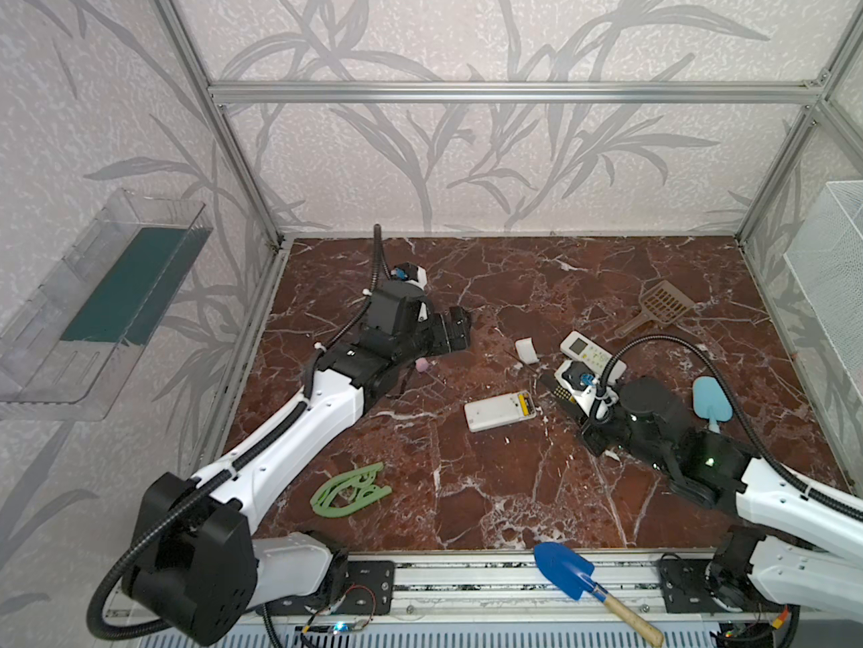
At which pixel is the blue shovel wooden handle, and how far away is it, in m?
(568, 571), 0.768 m
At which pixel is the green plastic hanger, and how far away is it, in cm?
(350, 492), 85.3 cm
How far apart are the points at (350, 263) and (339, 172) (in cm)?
21.6
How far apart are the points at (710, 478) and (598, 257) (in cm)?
71.0
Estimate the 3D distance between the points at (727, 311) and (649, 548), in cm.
54.7
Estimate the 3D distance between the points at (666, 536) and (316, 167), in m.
1.018
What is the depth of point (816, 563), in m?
0.584
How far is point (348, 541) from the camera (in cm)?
80.3
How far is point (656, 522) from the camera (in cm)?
82.3
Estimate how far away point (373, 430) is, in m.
0.928
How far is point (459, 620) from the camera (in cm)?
73.5
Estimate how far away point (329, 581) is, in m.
0.661
